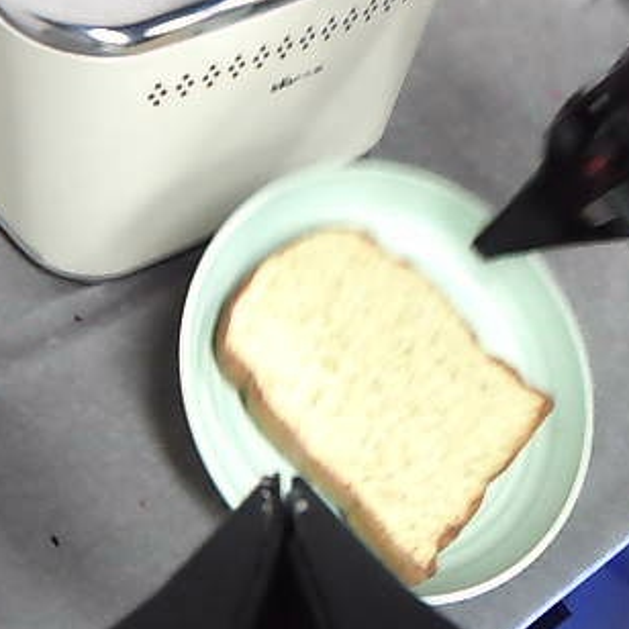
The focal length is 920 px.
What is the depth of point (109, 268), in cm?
48.3
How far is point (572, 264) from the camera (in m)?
0.568
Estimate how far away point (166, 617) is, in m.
0.090
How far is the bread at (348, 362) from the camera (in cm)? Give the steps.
Actual span ≈ 15.3 cm
Endpoints: (255, 269), (483, 497)
Span in pixels = √((483 - 255)² + (497 - 269)²) = 322 px
Distance = focal length × actual span / span in pixels = 920 × 15.3 / 322 = 43.7 cm
